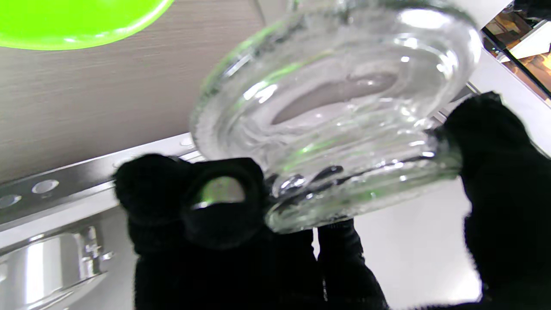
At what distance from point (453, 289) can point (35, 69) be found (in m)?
0.61

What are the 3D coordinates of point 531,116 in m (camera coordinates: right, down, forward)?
(0.892, -0.131, 0.820)

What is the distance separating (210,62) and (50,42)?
6.85 inches

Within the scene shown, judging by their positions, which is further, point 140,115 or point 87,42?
point 140,115

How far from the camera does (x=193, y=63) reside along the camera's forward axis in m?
0.30

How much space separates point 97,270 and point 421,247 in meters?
0.49

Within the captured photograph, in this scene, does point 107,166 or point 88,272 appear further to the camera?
point 107,166

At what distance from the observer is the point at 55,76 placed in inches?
9.26

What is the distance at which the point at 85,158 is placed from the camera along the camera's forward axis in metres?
0.36

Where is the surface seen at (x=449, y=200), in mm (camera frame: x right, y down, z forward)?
(337, 96, 470)

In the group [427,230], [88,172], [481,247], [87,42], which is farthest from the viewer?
[427,230]

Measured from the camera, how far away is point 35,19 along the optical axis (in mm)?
155

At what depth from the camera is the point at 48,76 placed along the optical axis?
0.23 m

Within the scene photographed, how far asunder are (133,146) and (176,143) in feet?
0.22

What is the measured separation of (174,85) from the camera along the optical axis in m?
0.32

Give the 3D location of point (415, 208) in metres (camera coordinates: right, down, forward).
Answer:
(0.252, 0.105, 0.439)

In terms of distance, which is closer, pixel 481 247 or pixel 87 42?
pixel 481 247

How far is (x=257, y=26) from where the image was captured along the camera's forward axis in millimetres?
300

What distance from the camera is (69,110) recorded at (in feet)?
0.91

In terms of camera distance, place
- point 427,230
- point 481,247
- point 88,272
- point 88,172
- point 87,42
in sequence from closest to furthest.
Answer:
point 481,247, point 87,42, point 88,272, point 88,172, point 427,230

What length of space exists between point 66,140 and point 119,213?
122mm

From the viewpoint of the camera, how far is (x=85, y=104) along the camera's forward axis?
279 mm

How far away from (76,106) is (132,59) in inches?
3.63
